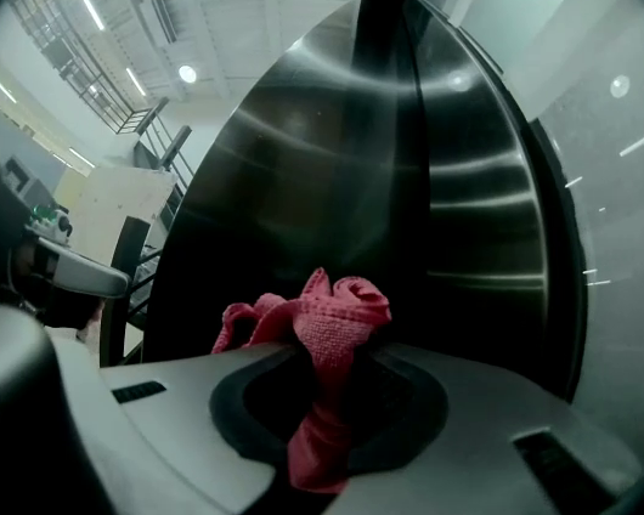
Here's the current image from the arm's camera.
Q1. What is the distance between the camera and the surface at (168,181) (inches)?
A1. Approximately 50.9 in.

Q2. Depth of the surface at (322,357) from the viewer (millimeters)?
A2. Approximately 88 mm.

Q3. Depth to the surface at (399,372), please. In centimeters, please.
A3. Approximately 6.5 cm.

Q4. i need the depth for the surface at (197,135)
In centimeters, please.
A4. Approximately 334.7 cm.

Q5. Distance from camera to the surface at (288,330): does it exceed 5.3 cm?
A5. Yes.

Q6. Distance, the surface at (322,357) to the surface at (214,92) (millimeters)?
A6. Approximately 6548 mm.

